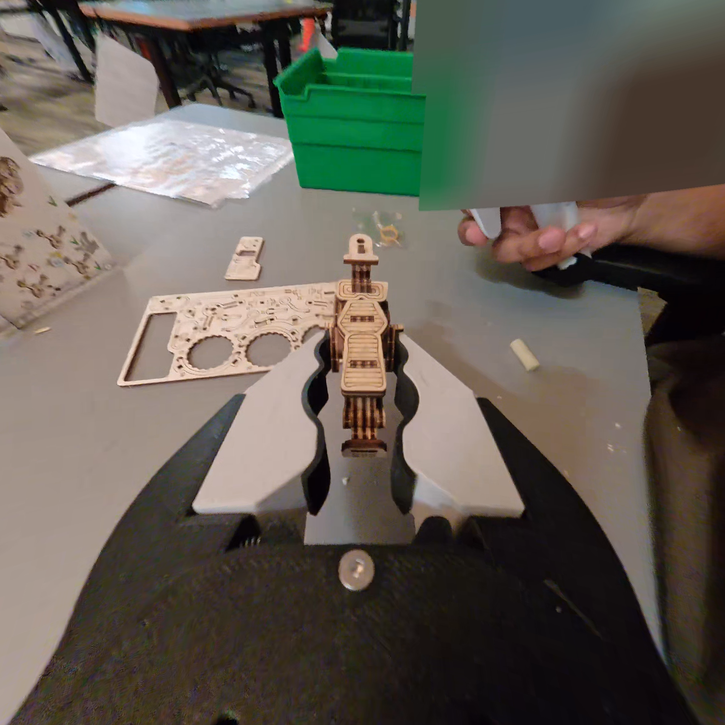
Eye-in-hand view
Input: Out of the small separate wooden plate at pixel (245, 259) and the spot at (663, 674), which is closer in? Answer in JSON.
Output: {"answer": "spot at (663, 674)"}
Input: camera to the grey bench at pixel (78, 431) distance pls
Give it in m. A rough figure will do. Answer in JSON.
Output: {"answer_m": 0.18}
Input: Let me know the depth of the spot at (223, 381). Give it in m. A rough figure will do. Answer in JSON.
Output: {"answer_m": 0.21}
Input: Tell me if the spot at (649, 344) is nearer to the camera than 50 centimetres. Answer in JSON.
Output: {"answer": true}
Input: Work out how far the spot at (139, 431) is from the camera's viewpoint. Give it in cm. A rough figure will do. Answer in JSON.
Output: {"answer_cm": 19}
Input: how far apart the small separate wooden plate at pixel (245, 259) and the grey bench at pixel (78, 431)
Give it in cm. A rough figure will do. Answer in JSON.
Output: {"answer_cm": 19}
